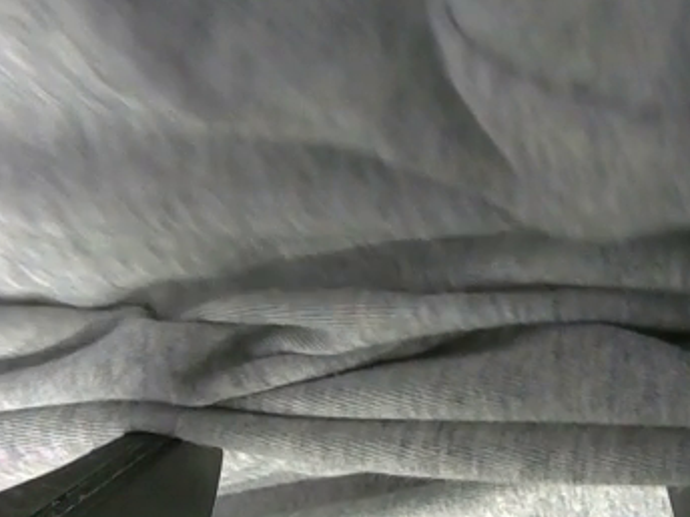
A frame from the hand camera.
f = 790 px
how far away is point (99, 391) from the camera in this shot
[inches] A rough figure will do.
5

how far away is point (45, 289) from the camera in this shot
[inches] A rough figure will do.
5

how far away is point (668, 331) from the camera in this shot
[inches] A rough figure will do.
4

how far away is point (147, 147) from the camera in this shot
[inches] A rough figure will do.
4

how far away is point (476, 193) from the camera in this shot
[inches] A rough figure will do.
4

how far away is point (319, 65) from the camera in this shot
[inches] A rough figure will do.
3

